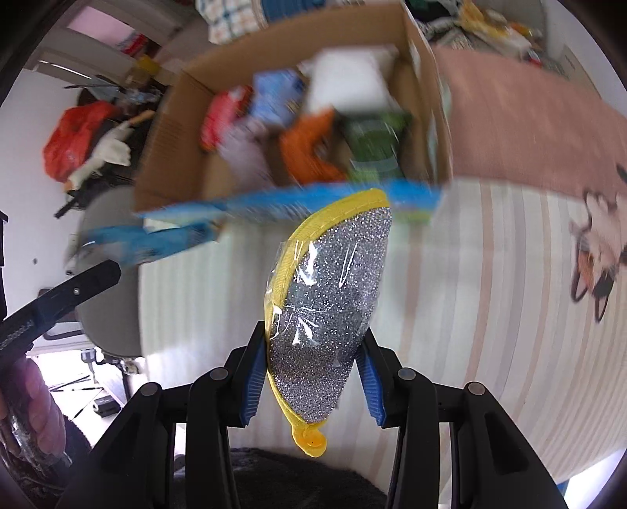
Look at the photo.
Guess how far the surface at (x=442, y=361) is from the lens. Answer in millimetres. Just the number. 205
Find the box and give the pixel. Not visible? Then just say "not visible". (x=188, y=129)
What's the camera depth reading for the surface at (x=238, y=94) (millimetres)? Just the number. 263
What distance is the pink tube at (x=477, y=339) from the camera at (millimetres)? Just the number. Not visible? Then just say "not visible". not visible
